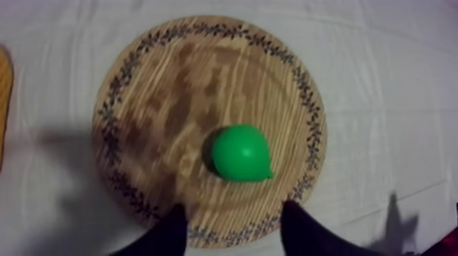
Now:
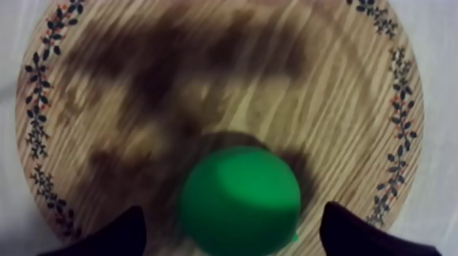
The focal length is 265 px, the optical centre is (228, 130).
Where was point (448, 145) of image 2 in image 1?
[344, 110]
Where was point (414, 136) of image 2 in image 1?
[318, 109]
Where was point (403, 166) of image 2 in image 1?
[317, 126]
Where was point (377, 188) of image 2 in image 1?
[307, 140]
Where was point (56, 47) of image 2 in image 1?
[118, 98]
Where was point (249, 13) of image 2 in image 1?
[219, 69]
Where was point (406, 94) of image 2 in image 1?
[307, 89]
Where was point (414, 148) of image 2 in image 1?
[321, 115]
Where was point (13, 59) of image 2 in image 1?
[84, 108]
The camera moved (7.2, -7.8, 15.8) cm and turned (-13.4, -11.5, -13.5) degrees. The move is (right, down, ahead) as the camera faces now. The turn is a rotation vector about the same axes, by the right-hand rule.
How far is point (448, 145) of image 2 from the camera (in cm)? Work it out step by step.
Same point in image 1: (344, 110)
Lens distortion: too large to triangulate
Estimated depth ≈ 17.9 cm
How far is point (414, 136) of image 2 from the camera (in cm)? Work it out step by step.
Same point in image 1: (318, 109)
Lens distortion: too large to triangulate
Estimated depth ≈ 17.6 cm
